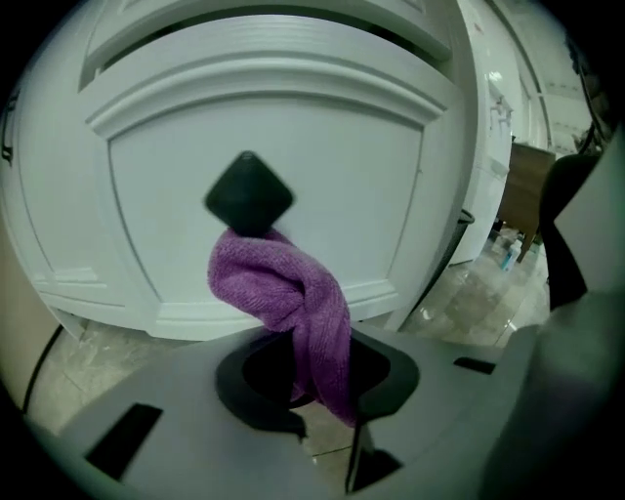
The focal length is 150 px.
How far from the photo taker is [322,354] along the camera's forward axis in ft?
0.241

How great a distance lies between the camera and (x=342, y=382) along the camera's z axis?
0.074m

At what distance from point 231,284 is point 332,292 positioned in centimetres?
6.3

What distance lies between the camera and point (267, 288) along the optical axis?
3.41 inches

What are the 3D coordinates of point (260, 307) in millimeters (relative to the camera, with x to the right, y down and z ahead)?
(-32, 35, 84)

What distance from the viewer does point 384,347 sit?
0.209 ft

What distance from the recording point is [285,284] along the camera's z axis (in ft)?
0.291

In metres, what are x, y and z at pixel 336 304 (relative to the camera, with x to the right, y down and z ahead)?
(0.014, 0.031, 0.080)

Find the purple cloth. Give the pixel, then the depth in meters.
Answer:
(293,292), 0.087 meters

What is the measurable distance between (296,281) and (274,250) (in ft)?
0.076

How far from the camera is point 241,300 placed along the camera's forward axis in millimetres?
83

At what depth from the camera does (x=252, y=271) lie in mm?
89

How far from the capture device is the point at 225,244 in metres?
0.083

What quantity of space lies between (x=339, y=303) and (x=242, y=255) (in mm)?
64

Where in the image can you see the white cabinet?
(322, 146)

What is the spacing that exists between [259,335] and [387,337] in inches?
2.99

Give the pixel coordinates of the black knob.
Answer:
(250, 193)
